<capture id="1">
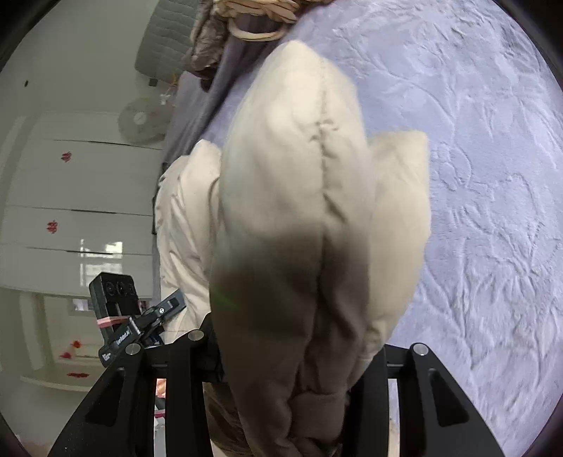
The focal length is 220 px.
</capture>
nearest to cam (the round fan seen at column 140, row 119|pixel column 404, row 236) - Pixel column 404, row 236
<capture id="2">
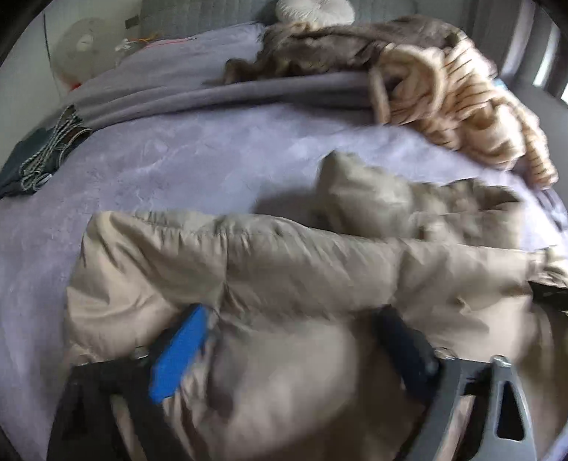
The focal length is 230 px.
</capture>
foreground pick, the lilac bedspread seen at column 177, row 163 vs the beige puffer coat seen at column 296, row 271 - The beige puffer coat
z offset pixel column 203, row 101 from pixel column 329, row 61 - 0.049 m
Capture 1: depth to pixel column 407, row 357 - 0.067 m
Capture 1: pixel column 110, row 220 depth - 1.361 m
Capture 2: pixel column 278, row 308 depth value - 0.112 m
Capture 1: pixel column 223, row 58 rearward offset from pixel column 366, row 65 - 0.181 m
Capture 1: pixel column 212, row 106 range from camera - 0.460 m
